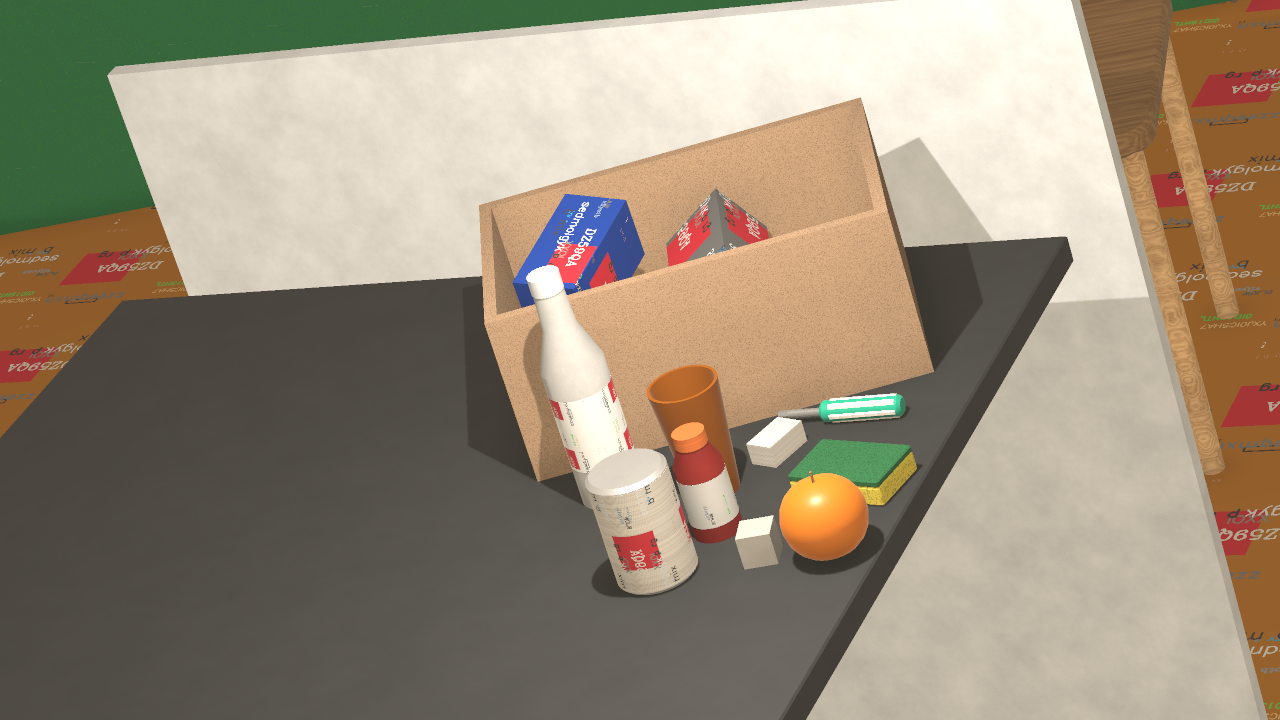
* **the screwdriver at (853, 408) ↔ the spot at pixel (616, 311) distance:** 0.2 metres.
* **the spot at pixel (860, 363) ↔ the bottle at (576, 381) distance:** 0.3 metres.
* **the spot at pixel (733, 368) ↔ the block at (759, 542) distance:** 0.3 metres.
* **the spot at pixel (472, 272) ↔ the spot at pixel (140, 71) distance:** 0.4 metres.
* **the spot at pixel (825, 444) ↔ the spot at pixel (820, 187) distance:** 0.4 metres.
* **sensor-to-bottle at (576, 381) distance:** 4.1 metres.
